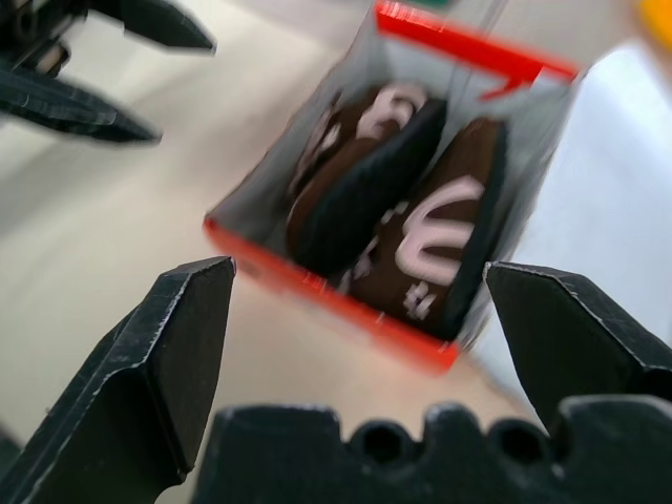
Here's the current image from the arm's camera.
From the look of it, the shoes at (x=420, y=210) are 232 millimeters from the camera.
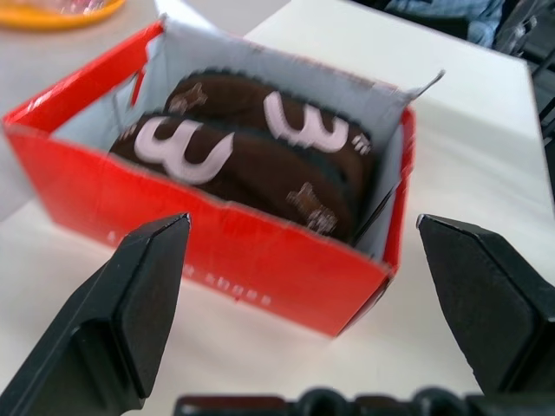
From the look of it, the shoes at (x=252, y=159) are 186 millimeters from the camera.
